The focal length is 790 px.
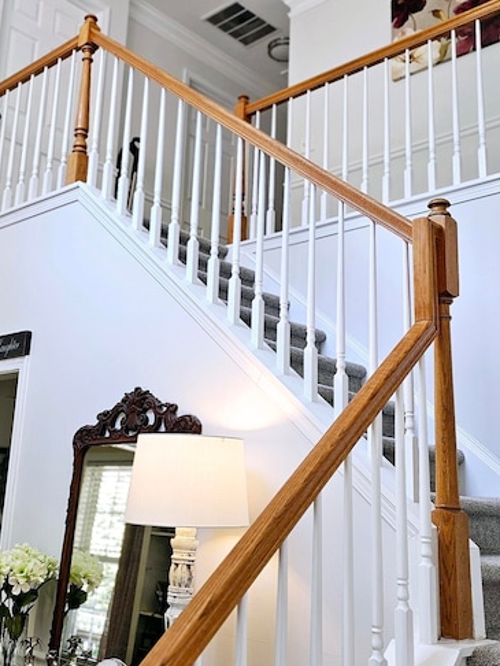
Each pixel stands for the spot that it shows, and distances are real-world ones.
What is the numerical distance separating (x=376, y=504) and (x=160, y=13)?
5574 millimetres

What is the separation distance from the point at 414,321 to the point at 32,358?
2268 mm

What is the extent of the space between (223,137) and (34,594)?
15.3 feet

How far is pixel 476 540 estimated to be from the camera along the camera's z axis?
116 inches

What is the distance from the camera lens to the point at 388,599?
7.59 ft

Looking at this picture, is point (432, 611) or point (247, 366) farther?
point (247, 366)

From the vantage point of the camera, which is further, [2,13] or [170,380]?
[2,13]

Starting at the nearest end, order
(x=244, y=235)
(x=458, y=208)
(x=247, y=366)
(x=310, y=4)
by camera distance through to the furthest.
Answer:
(x=247, y=366), (x=458, y=208), (x=244, y=235), (x=310, y=4)

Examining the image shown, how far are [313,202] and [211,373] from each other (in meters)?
0.75

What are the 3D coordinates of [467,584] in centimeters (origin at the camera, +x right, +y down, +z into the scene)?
(56, 64, 208)

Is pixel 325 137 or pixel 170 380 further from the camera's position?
pixel 325 137

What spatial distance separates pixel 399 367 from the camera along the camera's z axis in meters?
1.99

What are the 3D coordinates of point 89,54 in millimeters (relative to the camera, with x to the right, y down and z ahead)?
(-842, -1465, 4073)

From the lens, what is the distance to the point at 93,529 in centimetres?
334

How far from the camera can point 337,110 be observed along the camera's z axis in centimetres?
548

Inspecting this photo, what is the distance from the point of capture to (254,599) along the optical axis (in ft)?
8.86

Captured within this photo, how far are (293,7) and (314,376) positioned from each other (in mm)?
4376

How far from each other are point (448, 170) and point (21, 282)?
270 cm

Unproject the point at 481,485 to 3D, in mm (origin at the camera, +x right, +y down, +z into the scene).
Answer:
(971, 637, 3388)

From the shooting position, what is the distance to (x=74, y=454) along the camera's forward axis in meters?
3.51

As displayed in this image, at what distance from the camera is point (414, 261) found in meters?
2.24

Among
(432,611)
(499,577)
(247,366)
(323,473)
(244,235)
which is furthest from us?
(244,235)

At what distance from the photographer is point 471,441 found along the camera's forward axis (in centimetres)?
345
